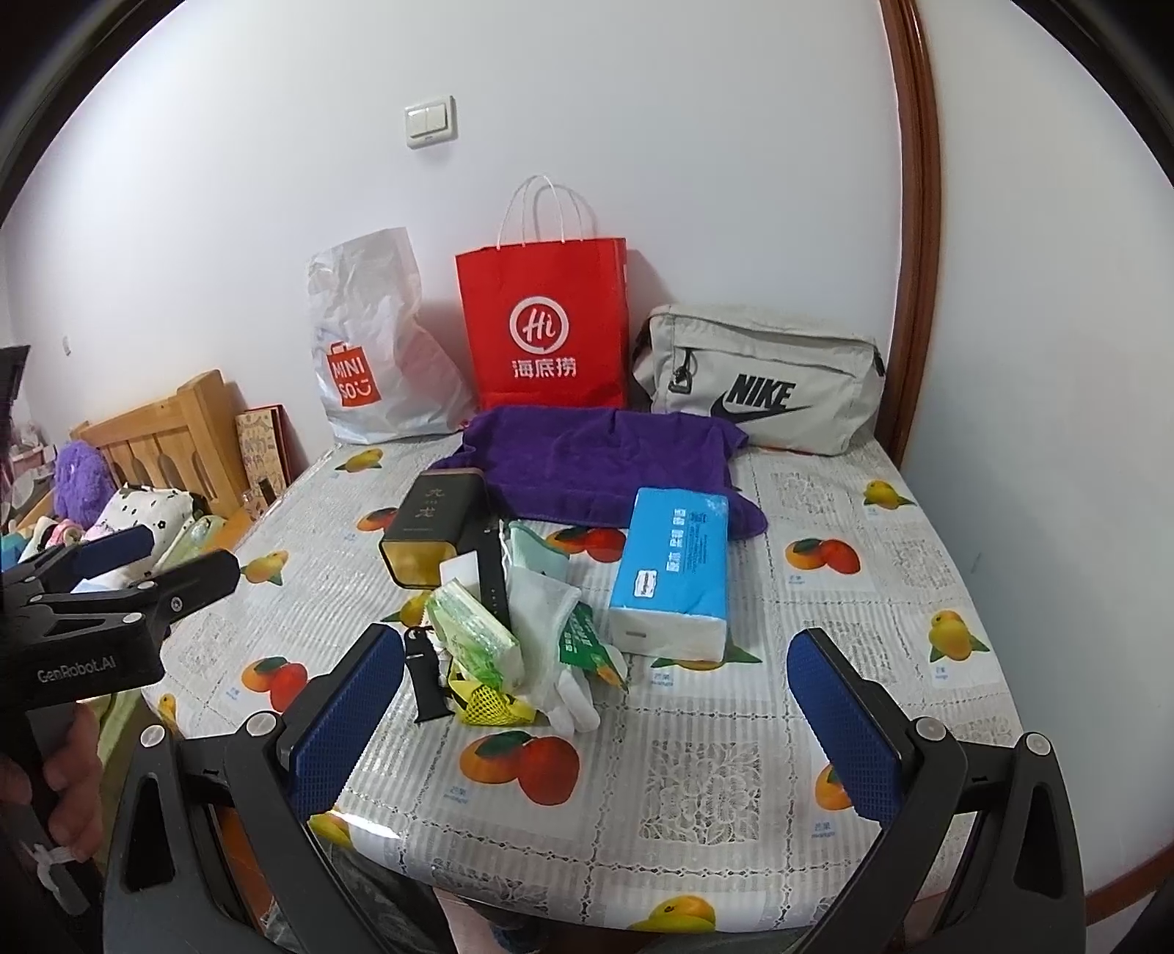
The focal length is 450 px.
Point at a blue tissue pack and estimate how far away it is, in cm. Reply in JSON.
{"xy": [666, 607], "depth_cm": 31.4}
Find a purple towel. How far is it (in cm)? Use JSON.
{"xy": [564, 465], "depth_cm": 57.6}
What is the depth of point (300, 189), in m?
0.572
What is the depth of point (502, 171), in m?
0.571
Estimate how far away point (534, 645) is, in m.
0.291
